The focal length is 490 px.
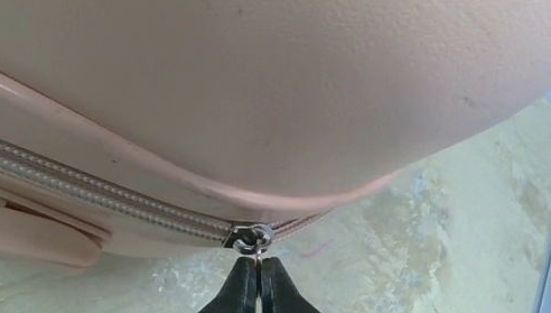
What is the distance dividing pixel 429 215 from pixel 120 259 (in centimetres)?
23.3

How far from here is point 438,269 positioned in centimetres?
35.4

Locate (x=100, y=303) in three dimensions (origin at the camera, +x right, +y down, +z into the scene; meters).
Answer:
(-0.079, 0.064, 0.216)

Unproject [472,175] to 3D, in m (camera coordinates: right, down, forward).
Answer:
(0.163, 0.013, 0.415)

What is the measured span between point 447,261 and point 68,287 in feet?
0.869

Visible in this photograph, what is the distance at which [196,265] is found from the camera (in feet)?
0.815

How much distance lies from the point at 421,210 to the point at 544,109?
0.263m

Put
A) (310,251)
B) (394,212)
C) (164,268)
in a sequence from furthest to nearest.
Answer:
(394,212)
(310,251)
(164,268)

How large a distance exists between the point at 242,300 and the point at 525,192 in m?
0.426

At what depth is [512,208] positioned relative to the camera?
0.436 meters

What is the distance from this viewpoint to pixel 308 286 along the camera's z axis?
0.284 m

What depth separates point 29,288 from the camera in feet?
0.661

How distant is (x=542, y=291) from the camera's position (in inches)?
17.56

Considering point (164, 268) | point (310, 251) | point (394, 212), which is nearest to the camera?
point (164, 268)

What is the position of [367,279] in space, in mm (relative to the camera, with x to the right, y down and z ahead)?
(58, 76, 312)

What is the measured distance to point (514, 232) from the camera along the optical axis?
0.425 m

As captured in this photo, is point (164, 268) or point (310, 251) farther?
point (310, 251)

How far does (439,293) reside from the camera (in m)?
0.346

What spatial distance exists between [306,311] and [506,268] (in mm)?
360

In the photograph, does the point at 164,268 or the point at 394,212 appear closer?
the point at 164,268

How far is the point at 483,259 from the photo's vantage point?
0.387 m

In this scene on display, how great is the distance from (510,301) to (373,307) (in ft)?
0.502
